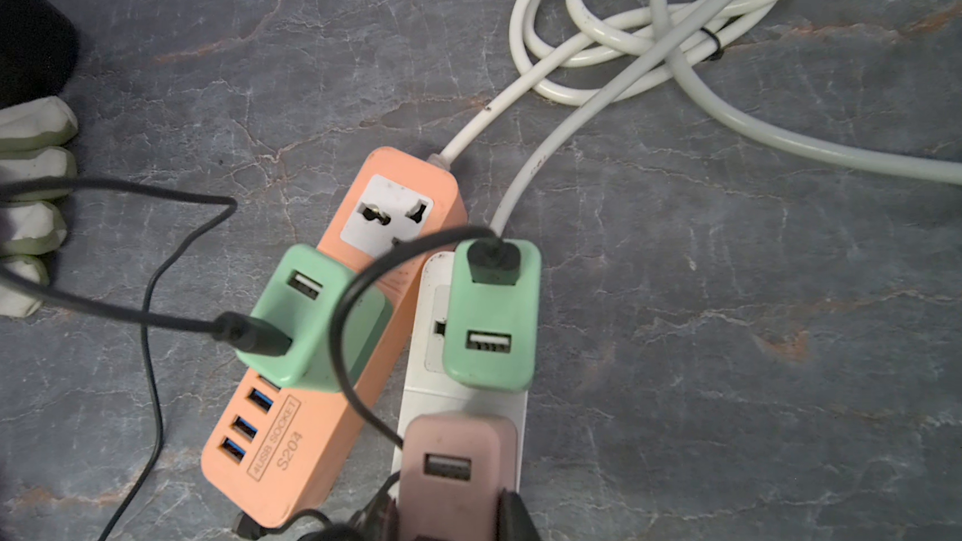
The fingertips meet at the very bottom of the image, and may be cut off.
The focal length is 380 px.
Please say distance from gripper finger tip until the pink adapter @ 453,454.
2 cm.
